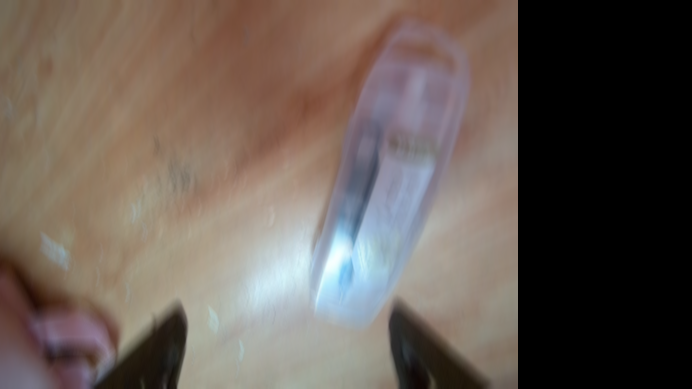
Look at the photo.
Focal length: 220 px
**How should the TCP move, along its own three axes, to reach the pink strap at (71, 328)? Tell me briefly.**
Approximately 18.5 centimeters to the left, 10.1 centimeters down and 6.2 centimeters forward.

